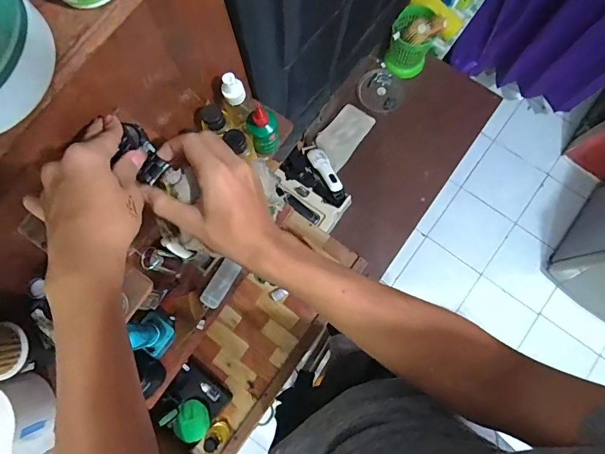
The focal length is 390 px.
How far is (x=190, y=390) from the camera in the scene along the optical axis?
32.33 inches

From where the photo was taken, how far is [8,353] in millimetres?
359

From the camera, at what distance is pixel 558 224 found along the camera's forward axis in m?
1.860

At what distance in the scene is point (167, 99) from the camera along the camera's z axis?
438 millimetres

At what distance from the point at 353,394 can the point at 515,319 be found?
164.4 cm

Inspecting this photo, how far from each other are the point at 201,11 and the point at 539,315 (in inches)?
72.97

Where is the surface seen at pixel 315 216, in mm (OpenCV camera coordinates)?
(34, -27, 1028)

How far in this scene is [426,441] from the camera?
0.339m

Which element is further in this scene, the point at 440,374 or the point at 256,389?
the point at 256,389

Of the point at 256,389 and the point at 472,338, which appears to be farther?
the point at 256,389

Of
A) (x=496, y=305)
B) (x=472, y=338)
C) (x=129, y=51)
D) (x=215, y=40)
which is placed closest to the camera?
(x=472, y=338)

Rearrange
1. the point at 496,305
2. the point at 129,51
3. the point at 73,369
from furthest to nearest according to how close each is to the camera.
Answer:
the point at 496,305 > the point at 129,51 > the point at 73,369

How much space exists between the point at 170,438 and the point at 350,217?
701mm

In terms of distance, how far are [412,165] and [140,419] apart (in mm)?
1000

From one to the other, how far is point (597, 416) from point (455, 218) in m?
1.677

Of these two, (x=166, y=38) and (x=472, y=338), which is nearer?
(x=472, y=338)

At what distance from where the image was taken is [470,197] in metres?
1.822

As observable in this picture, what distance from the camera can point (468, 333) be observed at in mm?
320

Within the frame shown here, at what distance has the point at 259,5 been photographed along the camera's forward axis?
1.521ft

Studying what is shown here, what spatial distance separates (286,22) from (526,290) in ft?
5.555

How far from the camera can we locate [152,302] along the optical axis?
67.4 cm

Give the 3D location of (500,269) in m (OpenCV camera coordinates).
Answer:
(0.898, 0.190, 1.773)

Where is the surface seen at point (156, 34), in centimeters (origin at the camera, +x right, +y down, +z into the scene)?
(-13.7, -18.1, 36.7)
